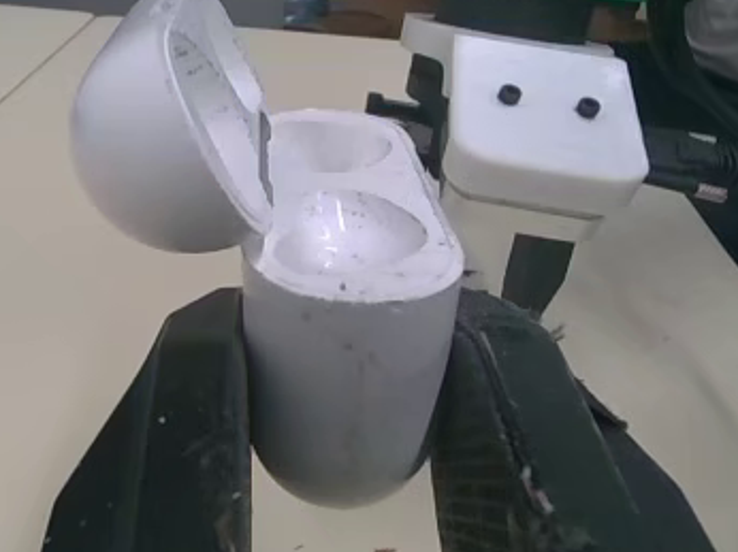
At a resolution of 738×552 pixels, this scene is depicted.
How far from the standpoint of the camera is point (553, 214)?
8.37 inches

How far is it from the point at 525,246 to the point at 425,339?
16.0cm

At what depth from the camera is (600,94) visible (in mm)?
219

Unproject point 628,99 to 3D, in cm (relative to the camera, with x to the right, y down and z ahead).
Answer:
(6.5, -4.5, 21.9)

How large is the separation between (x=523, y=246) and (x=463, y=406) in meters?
0.157

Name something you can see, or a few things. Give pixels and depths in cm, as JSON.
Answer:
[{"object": "case", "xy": [346, 329], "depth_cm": 7.1}]

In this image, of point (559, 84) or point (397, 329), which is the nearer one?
point (397, 329)

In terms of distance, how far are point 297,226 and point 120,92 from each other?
21mm

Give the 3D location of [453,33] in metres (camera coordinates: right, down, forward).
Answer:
(0.024, -0.069, 0.241)

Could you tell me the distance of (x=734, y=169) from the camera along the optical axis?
23.4cm

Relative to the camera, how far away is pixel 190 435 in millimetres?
65

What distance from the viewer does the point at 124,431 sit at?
0.066m

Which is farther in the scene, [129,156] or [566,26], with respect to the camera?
[566,26]

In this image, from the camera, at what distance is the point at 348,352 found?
0.239 ft

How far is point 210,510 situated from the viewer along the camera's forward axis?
6.1cm

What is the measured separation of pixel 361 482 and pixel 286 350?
17 millimetres

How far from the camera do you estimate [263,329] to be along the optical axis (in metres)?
0.075

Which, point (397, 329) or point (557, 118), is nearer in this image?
point (397, 329)
